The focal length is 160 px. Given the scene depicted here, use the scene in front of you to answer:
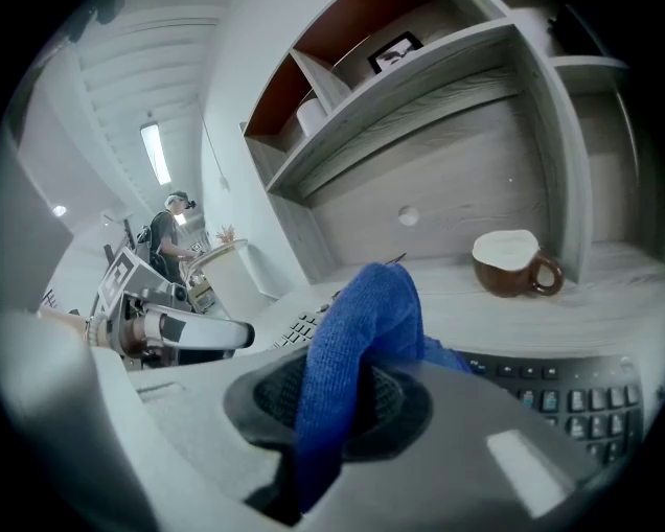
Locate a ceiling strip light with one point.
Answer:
(156, 153)

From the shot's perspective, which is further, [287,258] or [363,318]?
[287,258]

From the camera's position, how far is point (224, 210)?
1543mm

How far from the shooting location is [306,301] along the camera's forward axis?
42.0cm

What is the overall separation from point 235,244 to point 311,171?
833mm

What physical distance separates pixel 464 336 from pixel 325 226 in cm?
49.0

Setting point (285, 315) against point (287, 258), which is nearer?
point (285, 315)

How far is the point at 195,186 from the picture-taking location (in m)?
2.506

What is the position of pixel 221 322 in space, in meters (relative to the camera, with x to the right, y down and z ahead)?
(-0.094, 0.048, 0.112)

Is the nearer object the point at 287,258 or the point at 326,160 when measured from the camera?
the point at 326,160

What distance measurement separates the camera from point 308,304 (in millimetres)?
395

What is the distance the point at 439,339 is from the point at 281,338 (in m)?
0.248

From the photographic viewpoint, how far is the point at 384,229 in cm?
40.9

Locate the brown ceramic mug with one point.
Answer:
[514, 263]

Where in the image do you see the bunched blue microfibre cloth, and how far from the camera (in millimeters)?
(366, 310), 87 millimeters

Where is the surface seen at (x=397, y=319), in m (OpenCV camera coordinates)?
(0.044, 0.036, 0.099)

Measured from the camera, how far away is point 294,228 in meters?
0.497

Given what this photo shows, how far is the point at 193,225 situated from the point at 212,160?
11.249 ft

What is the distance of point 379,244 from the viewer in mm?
441

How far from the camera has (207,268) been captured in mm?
877
